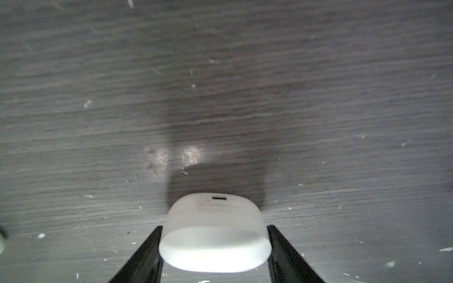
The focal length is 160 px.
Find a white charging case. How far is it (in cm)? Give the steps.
Pixel: (214, 237)
Edge pixels: (162, 230), (268, 235)
Size in pixels = sqrt((268 - 162)^2 + (235 - 230)^2) = 106 px
True size ≈ 5.4 cm
Distance from the camera = focal length * true size / size in pixels = 160 * 5.4 / 106 = 8.2 cm
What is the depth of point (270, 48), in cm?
6.1
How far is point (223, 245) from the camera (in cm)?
7.9
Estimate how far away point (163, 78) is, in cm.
6.5
